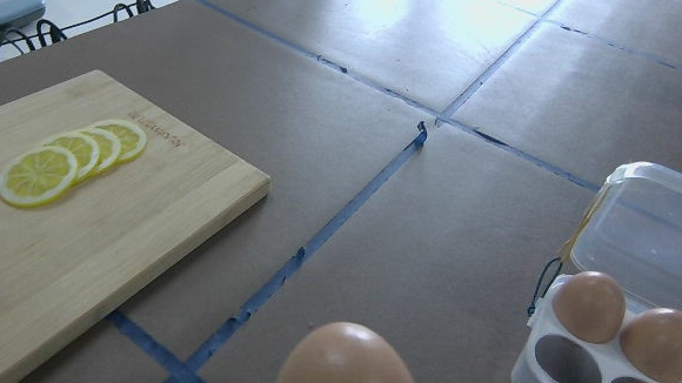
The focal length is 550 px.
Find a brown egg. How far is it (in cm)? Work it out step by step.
Location: (343, 376)
Opposite edges: (280, 373), (408, 373)
Size in pixels = 408 - 280 = 128 px
True size ≈ 3.6 cm
Depth = focal length · true size / size in pixels = 550 · 3.6 / 128 = 15.5 cm
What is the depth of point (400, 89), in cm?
65.4
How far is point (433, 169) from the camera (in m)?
0.536
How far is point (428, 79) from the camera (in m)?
0.685
